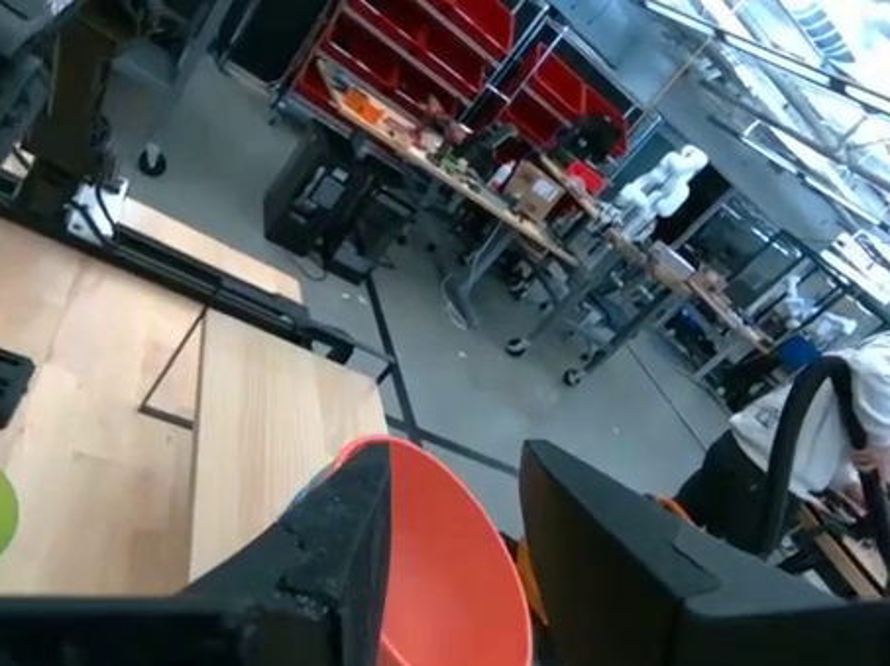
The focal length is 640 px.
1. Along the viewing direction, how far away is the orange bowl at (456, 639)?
34.7 centimeters
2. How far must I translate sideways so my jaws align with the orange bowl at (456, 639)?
2.7 centimeters to the right
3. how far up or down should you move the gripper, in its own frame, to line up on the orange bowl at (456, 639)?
20.8 centimeters down
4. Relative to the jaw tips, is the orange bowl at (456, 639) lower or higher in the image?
lower
